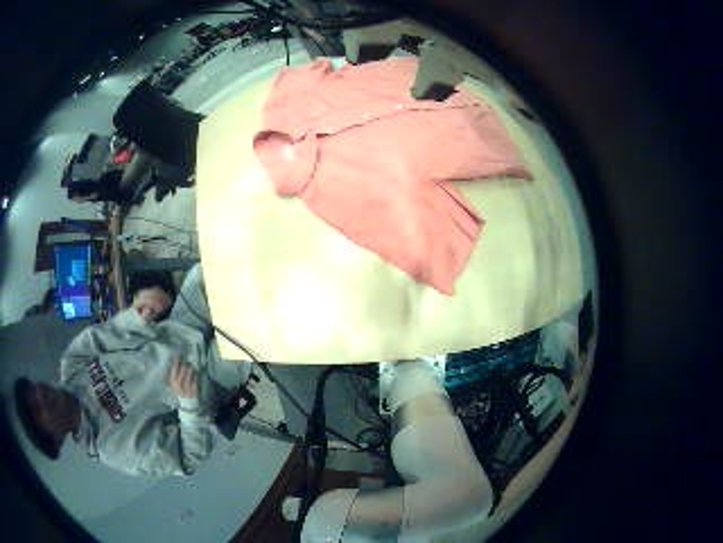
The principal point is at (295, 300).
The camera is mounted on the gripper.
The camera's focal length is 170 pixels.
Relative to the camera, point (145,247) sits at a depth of 1.8 meters.
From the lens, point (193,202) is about 1.3 meters away.
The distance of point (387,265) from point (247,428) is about 2.0 meters.
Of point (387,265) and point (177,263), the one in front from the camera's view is point (387,265).
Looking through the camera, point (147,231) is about 1.8 meters away.
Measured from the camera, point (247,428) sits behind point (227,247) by 1.1 meters.
